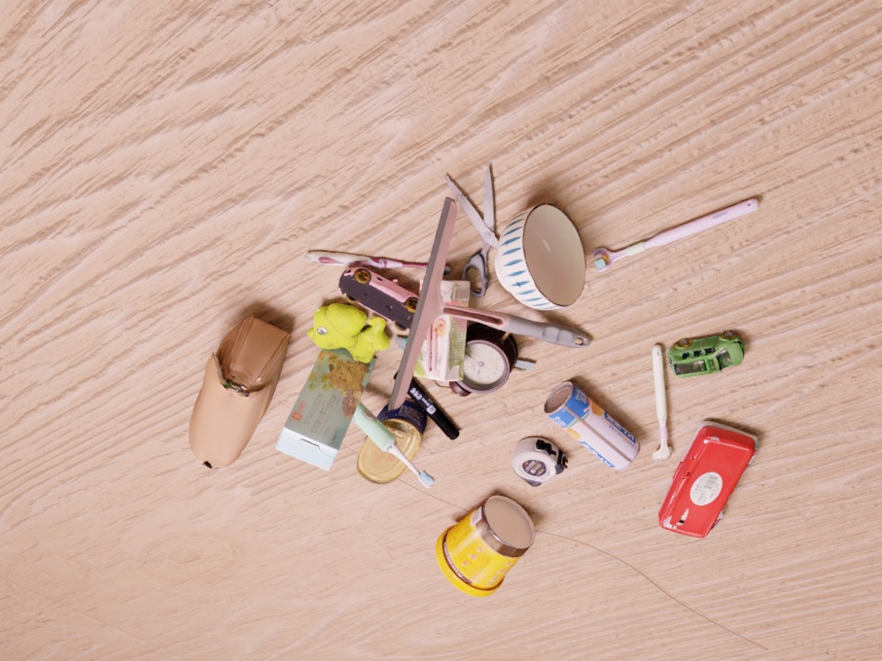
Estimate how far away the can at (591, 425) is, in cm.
117.1
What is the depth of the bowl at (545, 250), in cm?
99.3
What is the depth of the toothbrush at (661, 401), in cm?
114.7
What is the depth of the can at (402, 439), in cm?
127.3
